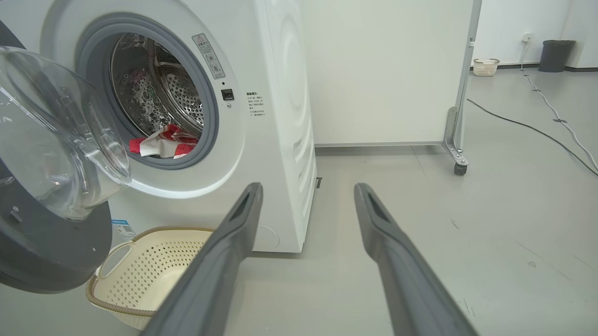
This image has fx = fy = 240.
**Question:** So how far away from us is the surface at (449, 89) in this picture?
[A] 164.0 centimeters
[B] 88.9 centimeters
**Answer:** B

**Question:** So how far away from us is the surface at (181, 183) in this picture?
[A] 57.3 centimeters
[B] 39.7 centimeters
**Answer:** A

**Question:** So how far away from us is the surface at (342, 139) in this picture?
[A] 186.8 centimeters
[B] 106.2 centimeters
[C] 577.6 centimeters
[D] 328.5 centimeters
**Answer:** B

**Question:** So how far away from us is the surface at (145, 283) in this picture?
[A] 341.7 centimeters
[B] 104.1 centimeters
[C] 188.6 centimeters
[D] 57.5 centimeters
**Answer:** D

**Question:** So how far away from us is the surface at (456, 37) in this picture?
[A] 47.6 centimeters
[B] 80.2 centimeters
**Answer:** B

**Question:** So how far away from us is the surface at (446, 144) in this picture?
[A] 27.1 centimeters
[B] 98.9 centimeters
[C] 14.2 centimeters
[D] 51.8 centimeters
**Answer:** B

